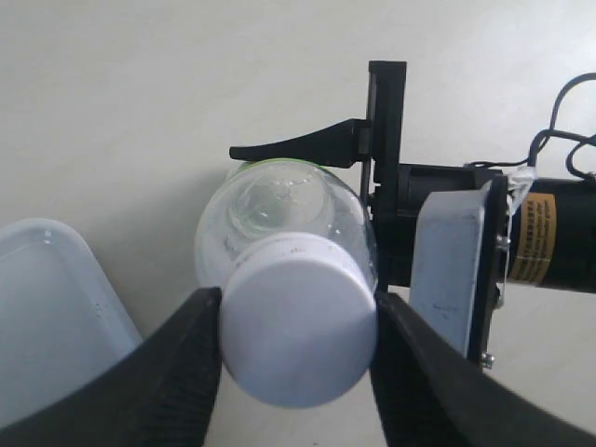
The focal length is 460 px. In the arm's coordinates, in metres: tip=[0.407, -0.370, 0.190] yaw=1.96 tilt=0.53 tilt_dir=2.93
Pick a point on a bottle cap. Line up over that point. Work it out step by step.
Bottle cap: at (298, 321)
Spot straight below the gripper: (204, 270)
Gap right in the picture ~ -0.007 m (measured in the arm's xy plane; from this camera angle, the point appears right of the landing spot)
Gap up in the picture ~ 0.004 m
Picture right, in the arm's axes = (cos(yaw), sin(yaw)) = (cos(1.96), sin(1.96)) = (-0.379, 0.925)
Picture up, in the arm's axes = (-sin(yaw), cos(yaw)) = (-0.925, -0.379)
Move = gap right * picture right + gap up * picture up = -0.007 * (-0.379, 0.925) + 0.004 * (-0.925, -0.379) = (-0.001, -0.008) m
New position = tip + move = (0.407, -0.370) + (-0.001, -0.008) = (0.406, -0.378) m
Length of the move = sqrt((-0.001)**2 + (-0.008)**2) = 0.008 m
Lined up to begin with (within 0.02 m)? 0.008 < 0.02, so yes
